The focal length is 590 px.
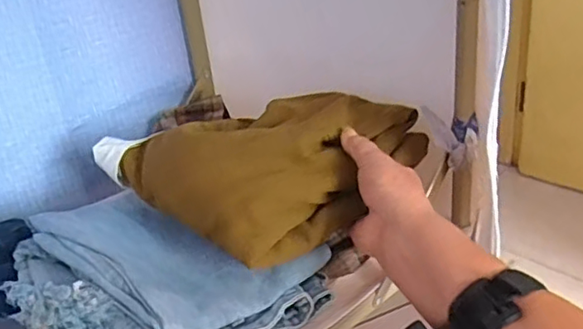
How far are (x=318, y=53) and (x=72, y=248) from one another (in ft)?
1.13

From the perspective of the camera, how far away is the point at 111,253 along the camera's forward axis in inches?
20.56

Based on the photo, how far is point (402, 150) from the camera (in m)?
0.56

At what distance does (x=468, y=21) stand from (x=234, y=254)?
28.5 cm

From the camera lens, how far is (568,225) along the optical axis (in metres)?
1.69

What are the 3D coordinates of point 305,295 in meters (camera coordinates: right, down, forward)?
(0.012, 0.113, 0.508)

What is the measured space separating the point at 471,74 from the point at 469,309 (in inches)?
9.24

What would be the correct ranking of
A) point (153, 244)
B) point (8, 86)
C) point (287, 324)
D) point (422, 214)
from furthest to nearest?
1. point (8, 86)
2. point (153, 244)
3. point (287, 324)
4. point (422, 214)

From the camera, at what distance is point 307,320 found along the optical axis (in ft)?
1.67

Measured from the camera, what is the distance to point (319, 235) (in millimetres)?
515

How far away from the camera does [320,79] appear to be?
2.268ft

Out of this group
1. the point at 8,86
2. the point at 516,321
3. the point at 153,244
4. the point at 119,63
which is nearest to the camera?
the point at 516,321

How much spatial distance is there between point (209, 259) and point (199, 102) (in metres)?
0.33

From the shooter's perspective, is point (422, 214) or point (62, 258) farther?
point (62, 258)

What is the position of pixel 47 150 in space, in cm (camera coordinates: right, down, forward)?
(-31.1, -1.8, 74.7)

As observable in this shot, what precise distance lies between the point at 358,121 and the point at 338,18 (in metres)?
0.15

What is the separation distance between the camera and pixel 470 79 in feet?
1.74

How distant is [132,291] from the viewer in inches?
18.14

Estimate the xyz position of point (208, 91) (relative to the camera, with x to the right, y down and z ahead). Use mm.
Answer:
(-120, -105, 846)

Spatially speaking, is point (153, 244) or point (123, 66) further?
point (123, 66)

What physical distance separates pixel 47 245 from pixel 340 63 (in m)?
0.36

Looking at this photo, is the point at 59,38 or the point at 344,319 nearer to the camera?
the point at 344,319

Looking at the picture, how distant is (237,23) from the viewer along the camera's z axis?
75.7cm
